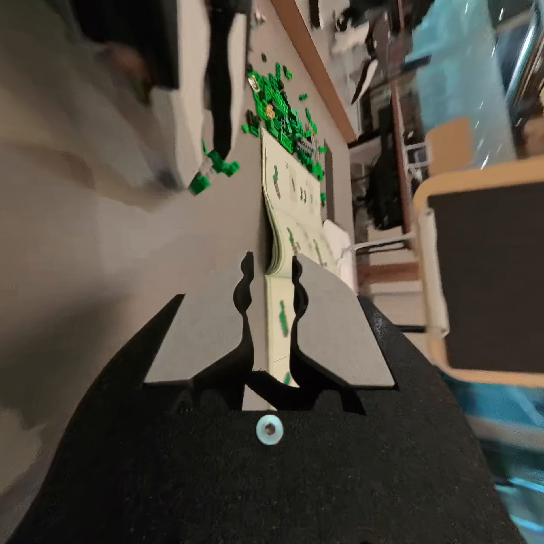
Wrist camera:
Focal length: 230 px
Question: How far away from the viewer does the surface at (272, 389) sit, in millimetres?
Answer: About 194 mm

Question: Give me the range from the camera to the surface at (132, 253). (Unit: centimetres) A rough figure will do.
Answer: About 15 cm

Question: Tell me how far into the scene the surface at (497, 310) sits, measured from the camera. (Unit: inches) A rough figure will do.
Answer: About 13 in

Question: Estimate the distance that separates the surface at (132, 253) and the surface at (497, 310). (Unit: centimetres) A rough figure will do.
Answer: About 47 cm

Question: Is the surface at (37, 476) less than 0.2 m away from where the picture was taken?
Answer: Yes

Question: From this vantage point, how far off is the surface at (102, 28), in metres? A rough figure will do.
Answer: About 0.10 m

